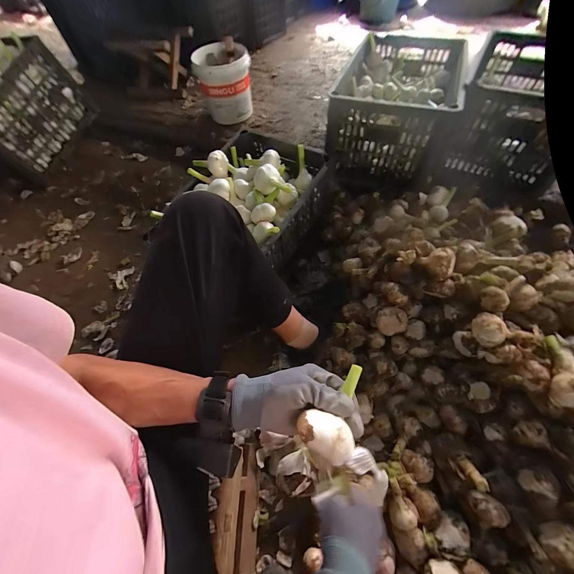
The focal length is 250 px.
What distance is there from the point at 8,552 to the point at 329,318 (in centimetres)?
57.6

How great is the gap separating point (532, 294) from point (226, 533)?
2.066 ft

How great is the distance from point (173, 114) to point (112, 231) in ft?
1.758

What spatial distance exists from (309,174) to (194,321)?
0.513 meters

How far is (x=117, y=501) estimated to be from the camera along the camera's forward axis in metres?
0.186

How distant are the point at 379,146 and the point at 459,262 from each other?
0.390m

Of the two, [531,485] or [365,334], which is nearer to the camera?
[531,485]

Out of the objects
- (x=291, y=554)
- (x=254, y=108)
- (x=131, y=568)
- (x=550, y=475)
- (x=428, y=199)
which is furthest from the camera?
(x=254, y=108)

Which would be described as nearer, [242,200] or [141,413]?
[141,413]

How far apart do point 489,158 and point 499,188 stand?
92mm

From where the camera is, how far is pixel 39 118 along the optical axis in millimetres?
901

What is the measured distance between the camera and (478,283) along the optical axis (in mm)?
494

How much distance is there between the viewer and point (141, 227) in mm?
893

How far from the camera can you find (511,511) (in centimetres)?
40.5

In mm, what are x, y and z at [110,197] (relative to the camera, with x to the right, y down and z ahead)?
(-690, -350, 988)

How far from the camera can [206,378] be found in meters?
0.298

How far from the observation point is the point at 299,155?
0.683 meters

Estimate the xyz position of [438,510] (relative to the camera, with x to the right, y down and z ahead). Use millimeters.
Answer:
(258, 381, 430)

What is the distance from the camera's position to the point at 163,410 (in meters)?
0.275

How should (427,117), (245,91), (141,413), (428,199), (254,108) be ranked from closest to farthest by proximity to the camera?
(141,413)
(427,117)
(428,199)
(245,91)
(254,108)

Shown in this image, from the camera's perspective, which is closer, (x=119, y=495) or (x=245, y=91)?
(x=119, y=495)

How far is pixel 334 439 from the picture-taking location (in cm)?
23.4

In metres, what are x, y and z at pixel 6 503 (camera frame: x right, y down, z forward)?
(-0.131, 0.102, 0.118)
